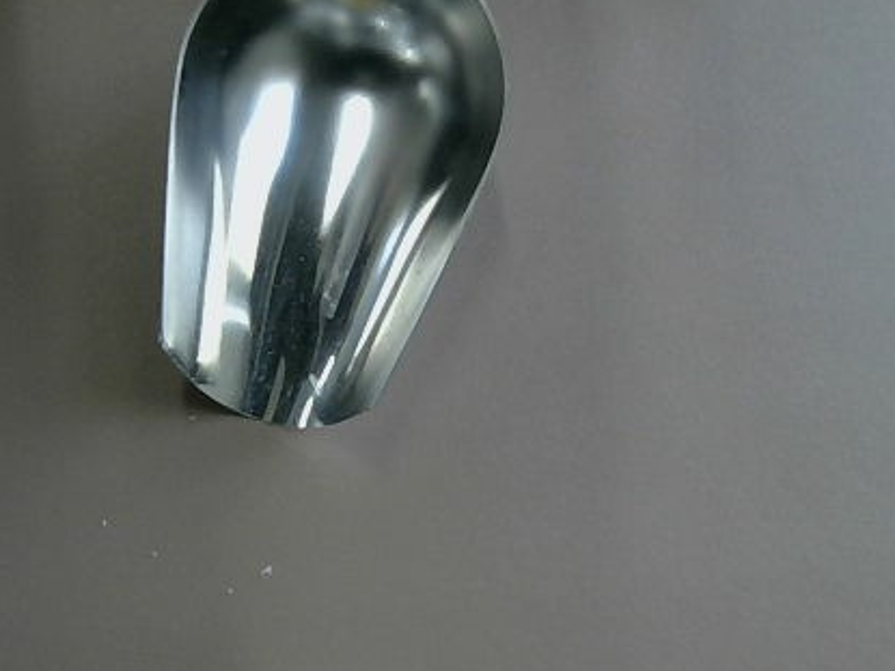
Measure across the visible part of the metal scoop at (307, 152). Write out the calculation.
Actual size: about 9.6 cm
Edge pixels: (171, 141), (487, 168)
Apparent size = sqrt((487 - 171)^2 + (168 - 141)^2) = 317 px
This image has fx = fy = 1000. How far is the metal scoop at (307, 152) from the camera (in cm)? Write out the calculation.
Depth = focal length * actual size / apparent size = 1000 * 9.6 / 317 = 30.3 cm
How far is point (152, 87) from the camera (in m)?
0.333
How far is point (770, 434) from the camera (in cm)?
32.4
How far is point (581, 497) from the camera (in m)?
0.322
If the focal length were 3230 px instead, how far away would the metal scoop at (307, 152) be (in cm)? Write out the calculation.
Depth = focal length * actual size / apparent size = 3230 * 9.6 / 317 = 97.8 cm
